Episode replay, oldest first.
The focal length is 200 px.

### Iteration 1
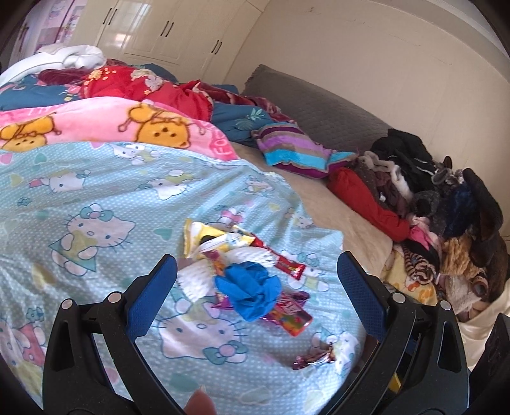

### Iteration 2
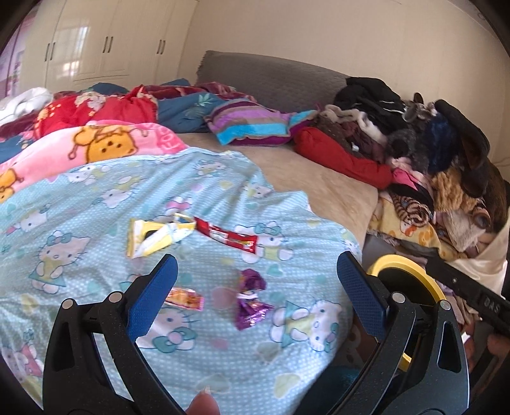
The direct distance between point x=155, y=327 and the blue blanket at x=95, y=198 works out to 11.2 inches.
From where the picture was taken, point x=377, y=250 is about 30.4 inches away.
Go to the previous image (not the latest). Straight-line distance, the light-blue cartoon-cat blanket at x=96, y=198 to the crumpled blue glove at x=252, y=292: 10.4 inches.
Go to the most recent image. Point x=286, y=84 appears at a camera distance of 55.9 inches.
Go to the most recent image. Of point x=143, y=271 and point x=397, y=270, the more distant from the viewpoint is point x=397, y=270.
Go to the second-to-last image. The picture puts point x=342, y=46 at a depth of 56.9 inches.
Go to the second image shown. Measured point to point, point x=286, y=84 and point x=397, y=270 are 62.1 inches apart.
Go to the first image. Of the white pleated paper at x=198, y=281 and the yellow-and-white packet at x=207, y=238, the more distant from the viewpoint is the yellow-and-white packet.
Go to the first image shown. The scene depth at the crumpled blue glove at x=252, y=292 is 7.5 inches.
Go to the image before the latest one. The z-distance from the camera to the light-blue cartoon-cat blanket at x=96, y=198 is 9.0 inches.
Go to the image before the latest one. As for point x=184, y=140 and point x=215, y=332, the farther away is point x=184, y=140.
